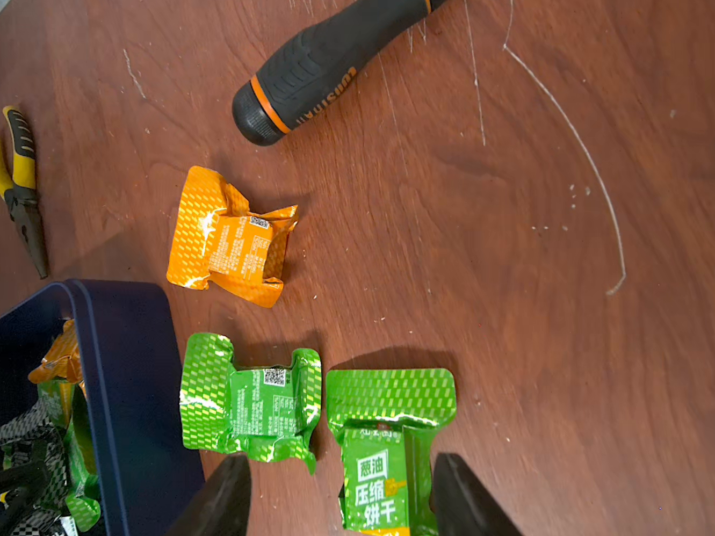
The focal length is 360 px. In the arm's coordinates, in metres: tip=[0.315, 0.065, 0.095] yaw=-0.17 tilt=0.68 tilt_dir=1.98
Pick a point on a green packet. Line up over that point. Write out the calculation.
Green packet: pixel (384, 458)
Where the gripper would land: (415, 412)
Error right in the image ≈ -0.012 m
Error up in the image ≈ -0.018 m
Image right, in the arm's axes = (cos(yaw), sin(yaw)) = (cos(-0.17), sin(-0.17)) = (0.986, -0.169)
Image up, in the arm's axes = (-sin(yaw), cos(yaw)) = (0.169, 0.986)
Move = error right × image right + error up × image up = -0.012 × (0.986, -0.169) + (-0.018) × (0.169, 0.986) = (-0.015, -0.016) m
New position = tip + move = (0.315, 0.065) + (-0.015, -0.016) = (0.300, 0.049) m
Distance to move = √((-0.015)² + (-0.016)²) = 0.022 m
Lined up before moving (within 0.02 m)? 0.022 ≥ 0.02, so no
